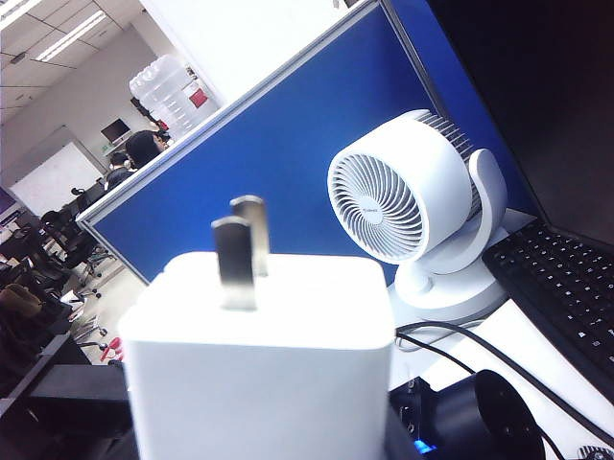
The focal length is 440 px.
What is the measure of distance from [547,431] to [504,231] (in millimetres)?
308

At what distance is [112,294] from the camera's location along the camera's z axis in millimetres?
4118

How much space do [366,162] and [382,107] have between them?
189mm

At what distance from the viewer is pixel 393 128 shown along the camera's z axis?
0.585 metres

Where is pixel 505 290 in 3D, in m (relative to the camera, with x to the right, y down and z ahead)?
(0.271, 0.088, 0.615)

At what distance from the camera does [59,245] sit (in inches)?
192.96

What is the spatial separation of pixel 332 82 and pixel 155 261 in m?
0.395

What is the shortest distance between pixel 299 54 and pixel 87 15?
5.183m

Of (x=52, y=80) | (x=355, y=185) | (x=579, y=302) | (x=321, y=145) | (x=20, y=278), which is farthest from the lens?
(x=52, y=80)

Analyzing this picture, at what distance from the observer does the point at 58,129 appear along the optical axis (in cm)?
523.1

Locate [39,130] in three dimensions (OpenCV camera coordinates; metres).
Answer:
(-3.230, -1.158, 5.187)

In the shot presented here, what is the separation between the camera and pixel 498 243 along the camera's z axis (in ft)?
2.091

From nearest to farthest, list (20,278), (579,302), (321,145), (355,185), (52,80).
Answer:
(579,302), (355,185), (321,145), (20,278), (52,80)

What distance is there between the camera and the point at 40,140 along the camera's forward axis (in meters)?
5.223

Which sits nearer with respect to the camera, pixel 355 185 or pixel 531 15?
pixel 531 15

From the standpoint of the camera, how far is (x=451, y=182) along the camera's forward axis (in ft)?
1.845

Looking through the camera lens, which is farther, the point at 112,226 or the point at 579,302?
the point at 112,226

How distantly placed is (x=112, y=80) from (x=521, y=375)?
5.705 meters

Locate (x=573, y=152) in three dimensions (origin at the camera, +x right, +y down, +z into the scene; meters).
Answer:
(0.194, -0.056, 0.326)

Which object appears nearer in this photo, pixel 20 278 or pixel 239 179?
pixel 239 179

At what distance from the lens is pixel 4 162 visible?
5.211 m

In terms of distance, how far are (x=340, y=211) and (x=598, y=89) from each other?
42.5 centimetres

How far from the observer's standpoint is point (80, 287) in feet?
15.581
